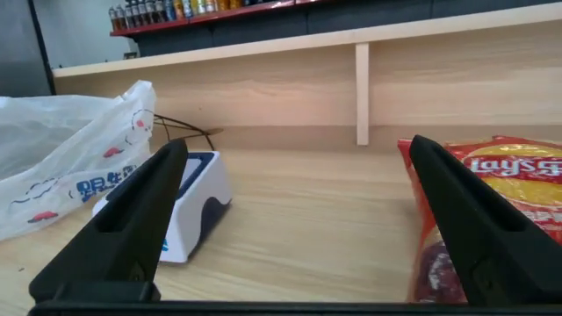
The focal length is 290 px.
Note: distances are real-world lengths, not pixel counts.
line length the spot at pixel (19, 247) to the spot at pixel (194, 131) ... 37 centimetres
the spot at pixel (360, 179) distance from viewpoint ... 34 centimetres
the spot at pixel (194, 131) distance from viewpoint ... 64 centimetres
